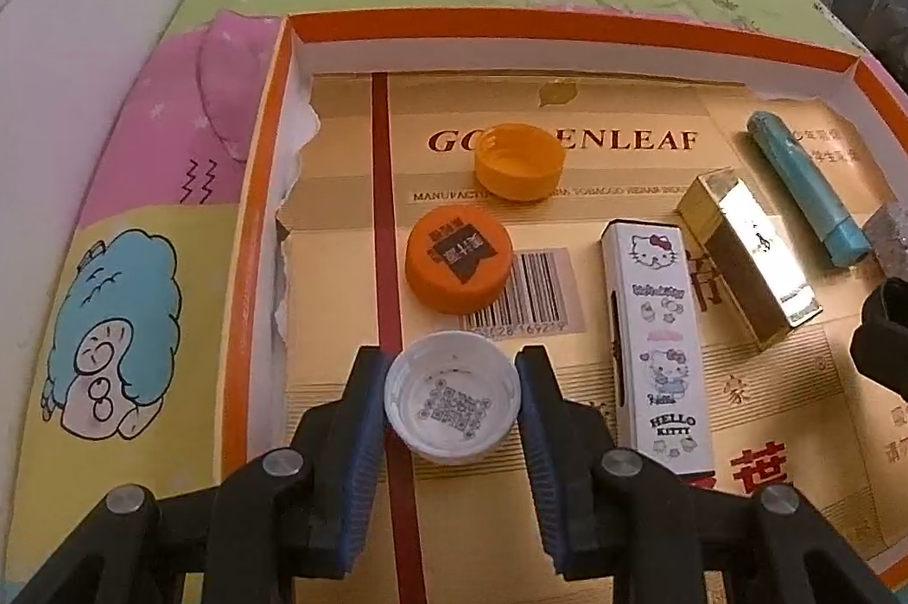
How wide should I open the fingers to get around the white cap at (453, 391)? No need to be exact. roughly 3 centimetres
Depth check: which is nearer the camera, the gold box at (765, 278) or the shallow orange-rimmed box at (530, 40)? The gold box is the nearer one.
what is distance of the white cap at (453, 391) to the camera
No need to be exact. Approximately 12 centimetres.
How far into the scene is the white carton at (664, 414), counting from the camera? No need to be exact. The camera is 12 centimetres from the white carton at (664, 414).
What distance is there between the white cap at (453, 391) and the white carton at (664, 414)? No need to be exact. Approximately 6 centimetres.
